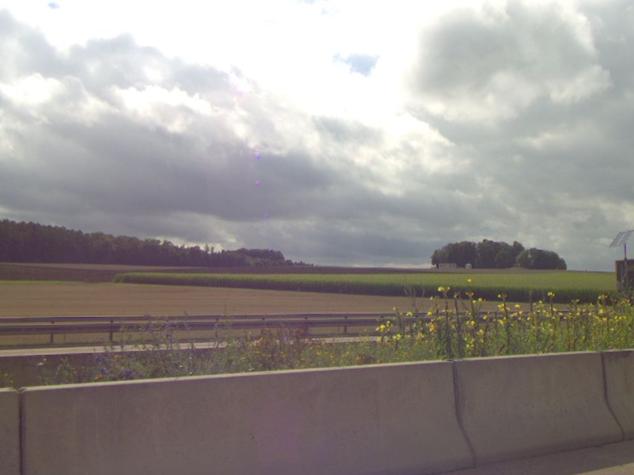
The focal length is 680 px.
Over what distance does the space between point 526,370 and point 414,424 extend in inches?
57.9

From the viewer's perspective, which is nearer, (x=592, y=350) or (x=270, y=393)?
(x=270, y=393)

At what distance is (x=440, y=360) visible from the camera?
574 cm

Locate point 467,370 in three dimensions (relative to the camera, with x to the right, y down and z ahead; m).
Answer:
(1.29, 1.11, 5.89)

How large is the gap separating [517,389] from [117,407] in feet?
12.2

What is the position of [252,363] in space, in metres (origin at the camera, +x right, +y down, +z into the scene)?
(-0.54, 1.01, 5.58)

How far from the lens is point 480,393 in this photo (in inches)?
235

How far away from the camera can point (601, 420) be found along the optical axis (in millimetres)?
6667

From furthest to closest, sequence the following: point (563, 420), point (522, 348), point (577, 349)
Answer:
1. point (522, 348)
2. point (577, 349)
3. point (563, 420)

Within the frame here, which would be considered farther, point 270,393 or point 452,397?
point 452,397

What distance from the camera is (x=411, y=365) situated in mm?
5553

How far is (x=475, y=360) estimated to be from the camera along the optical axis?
5986 mm

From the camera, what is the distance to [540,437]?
6.16 meters

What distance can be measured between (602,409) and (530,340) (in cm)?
92

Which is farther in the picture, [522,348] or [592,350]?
[522,348]

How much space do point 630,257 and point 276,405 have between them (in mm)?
42691

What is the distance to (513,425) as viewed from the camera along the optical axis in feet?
19.8

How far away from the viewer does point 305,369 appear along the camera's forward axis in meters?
4.96

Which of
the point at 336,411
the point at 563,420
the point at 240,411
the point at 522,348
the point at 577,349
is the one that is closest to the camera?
the point at 240,411

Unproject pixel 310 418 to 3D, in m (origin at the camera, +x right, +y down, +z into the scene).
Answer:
(-0.05, 1.28, 4.92)

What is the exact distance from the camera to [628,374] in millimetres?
7211

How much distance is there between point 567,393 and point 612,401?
0.67m

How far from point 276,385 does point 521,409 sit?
2.58m
